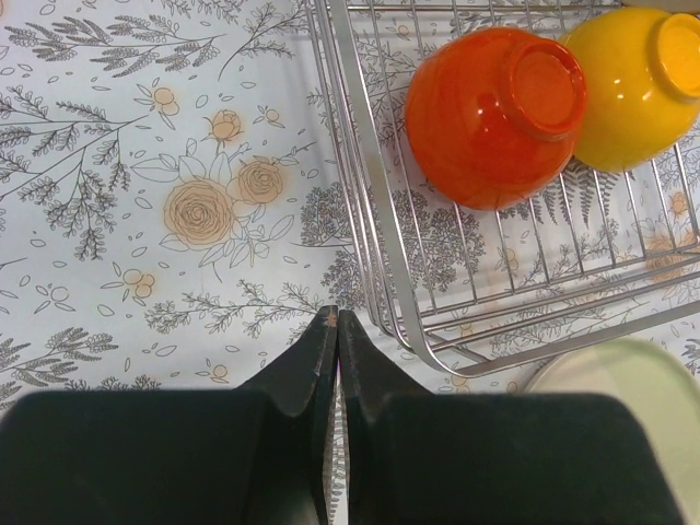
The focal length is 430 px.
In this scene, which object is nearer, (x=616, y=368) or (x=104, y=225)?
(x=104, y=225)

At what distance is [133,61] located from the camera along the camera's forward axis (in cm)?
24.7

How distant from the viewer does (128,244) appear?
0.238 m

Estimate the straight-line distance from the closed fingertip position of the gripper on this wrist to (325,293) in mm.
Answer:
119

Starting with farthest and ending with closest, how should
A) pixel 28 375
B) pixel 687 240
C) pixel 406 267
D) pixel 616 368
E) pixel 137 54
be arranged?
pixel 687 240
pixel 616 368
pixel 137 54
pixel 28 375
pixel 406 267

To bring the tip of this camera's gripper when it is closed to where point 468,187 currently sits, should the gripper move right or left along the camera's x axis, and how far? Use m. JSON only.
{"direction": "right", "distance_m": 0.074}

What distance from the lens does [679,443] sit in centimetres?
32.2

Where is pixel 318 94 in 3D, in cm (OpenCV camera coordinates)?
(-1.5, -11.2, 27.8)

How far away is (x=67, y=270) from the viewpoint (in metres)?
0.228

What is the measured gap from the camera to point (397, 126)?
0.960 feet

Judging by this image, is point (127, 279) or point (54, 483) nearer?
point (54, 483)

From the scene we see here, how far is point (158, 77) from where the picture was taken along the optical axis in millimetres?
251

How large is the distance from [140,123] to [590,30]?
289mm

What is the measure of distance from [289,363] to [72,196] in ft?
0.664

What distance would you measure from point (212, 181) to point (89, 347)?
11.4 centimetres

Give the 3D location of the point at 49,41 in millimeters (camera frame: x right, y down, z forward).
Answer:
(-162, -125, 236)

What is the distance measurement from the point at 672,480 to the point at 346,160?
33.3 cm

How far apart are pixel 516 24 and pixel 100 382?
379mm

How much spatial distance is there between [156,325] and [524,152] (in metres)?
0.221

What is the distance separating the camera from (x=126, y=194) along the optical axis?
0.788 ft

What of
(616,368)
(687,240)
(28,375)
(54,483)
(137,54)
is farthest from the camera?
(687,240)

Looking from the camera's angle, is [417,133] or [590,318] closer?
[417,133]

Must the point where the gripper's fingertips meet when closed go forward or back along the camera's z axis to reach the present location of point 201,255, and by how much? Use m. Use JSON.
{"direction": "forward", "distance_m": 0.100}

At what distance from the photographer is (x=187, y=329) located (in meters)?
0.243

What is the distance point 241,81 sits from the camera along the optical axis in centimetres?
26.4

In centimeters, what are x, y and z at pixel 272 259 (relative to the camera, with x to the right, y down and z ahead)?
(-4.1, -0.4, 26.0)

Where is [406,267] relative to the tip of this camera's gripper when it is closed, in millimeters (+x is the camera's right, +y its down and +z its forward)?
(26, -18, 14)
